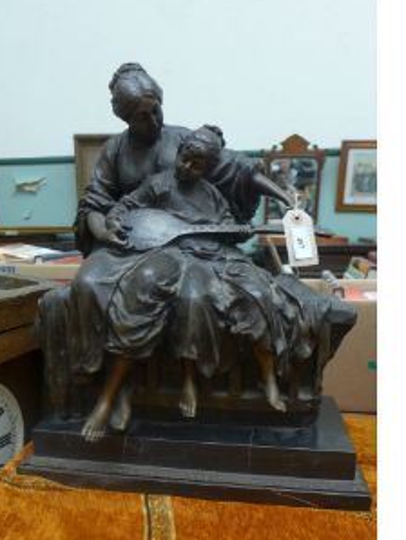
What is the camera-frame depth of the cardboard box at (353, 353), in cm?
74.2
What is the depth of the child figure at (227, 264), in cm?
52.1
